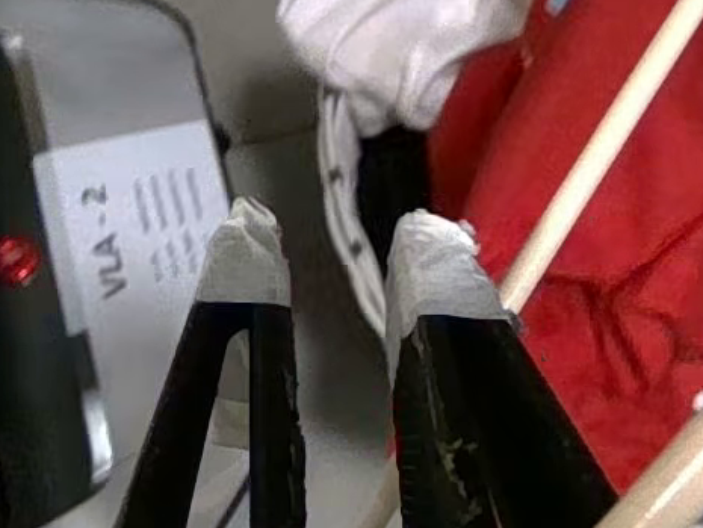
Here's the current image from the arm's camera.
[INFO] point (675, 365) depth (cm): 42.9
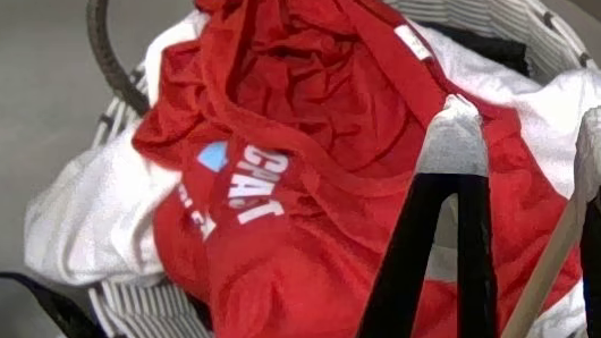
[INFO] the garment at (285, 203) depth (cm): 45.4
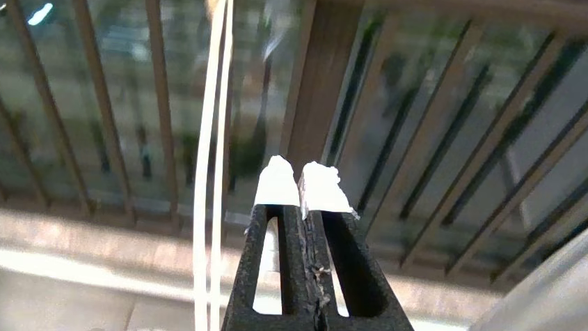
[INFO] point (445, 146) depth (cm): 93.1
